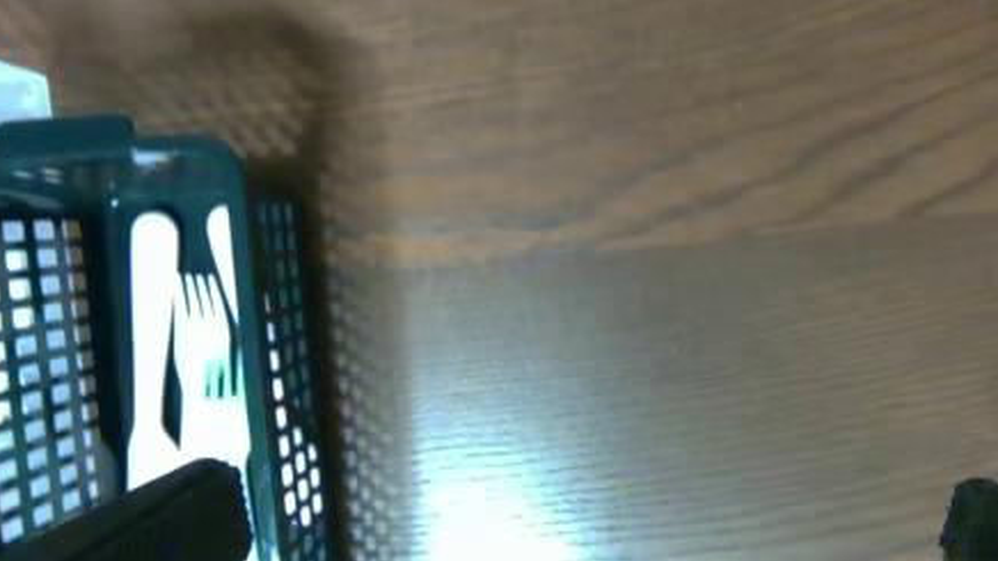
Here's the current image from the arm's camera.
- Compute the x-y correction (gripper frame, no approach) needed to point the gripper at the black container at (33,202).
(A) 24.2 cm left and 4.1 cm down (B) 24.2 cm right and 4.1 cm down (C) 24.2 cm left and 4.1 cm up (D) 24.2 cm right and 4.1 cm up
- A
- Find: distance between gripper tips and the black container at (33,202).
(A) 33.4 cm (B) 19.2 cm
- A
